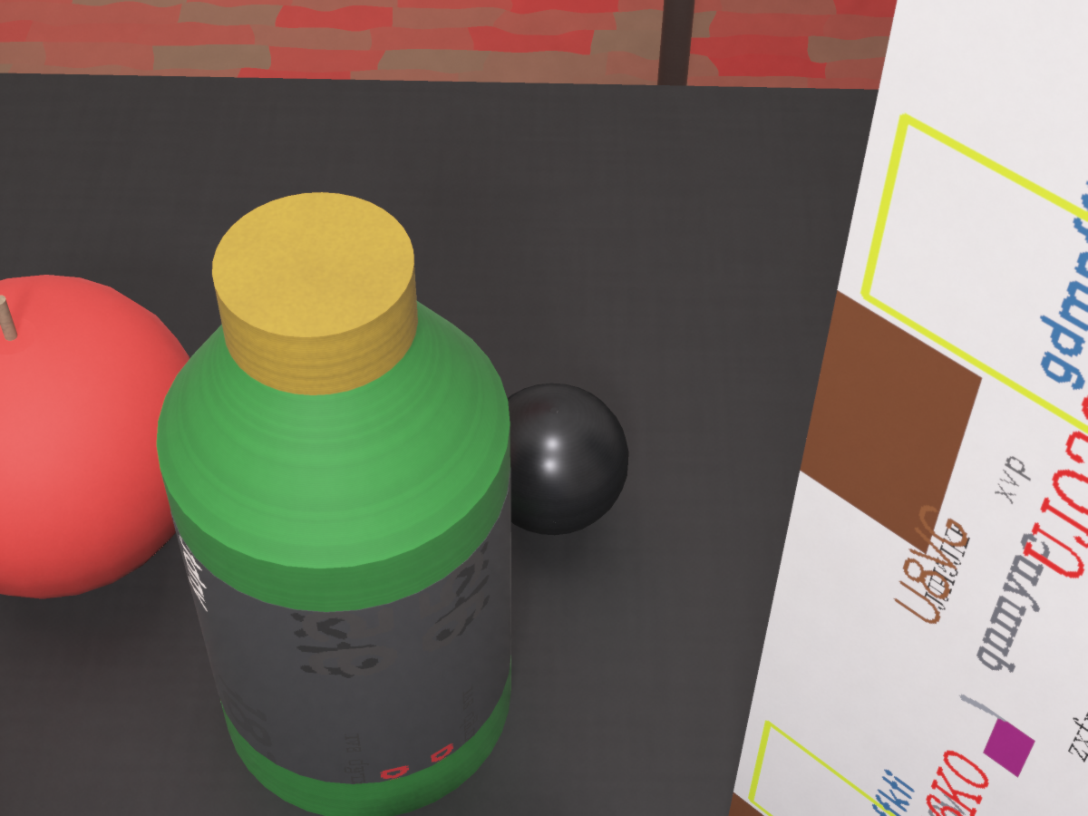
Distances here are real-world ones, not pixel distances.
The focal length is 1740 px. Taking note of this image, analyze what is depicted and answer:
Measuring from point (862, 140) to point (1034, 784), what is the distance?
0.816 ft

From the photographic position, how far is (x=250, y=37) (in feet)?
5.700

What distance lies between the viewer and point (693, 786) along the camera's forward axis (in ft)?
1.126

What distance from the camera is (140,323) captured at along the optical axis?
348 millimetres

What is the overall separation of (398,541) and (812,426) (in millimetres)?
72

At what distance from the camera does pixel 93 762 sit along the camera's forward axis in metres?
0.345

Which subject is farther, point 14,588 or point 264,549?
point 14,588

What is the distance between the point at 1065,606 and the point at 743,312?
0.209 meters

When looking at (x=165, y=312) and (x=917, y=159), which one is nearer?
(x=917, y=159)

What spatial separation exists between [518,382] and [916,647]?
6.88 inches

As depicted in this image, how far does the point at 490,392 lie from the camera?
0.288m

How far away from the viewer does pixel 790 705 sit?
0.934ft

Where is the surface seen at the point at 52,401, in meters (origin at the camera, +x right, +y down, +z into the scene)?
(-0.093, -0.001, 0.328)

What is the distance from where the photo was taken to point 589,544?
1.245ft

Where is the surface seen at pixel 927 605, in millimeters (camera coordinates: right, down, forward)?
(53, 27, 241)

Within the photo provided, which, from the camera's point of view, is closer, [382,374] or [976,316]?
[976,316]

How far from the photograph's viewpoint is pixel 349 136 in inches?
18.19
